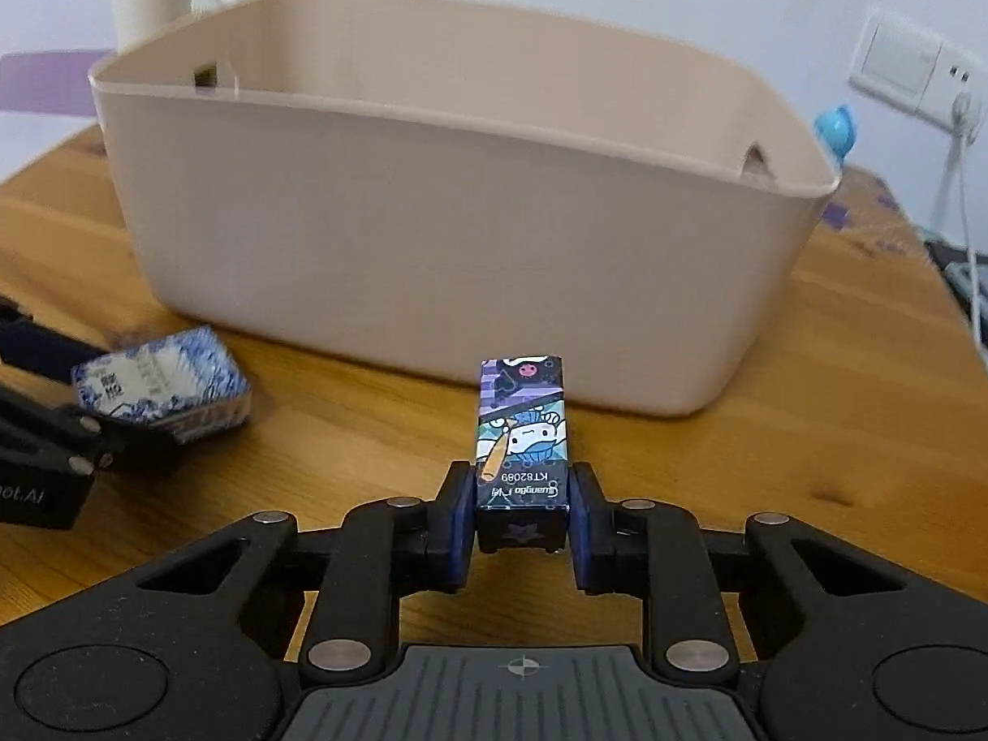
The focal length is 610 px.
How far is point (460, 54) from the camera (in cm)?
33.8
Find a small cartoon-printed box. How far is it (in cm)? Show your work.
Position in the image: (524, 415)
Opposite edges: (475, 454), (566, 451)
Size in pixels = √((566 − 475)² + (454 − 451)²) = 91 px
Physical size ≈ 2.1 cm
Distance = focal length × physical size ÷ size in pixels = 610 × 2.1 ÷ 91 = 14.1 cm
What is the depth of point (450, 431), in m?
0.235
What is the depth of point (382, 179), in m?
0.178
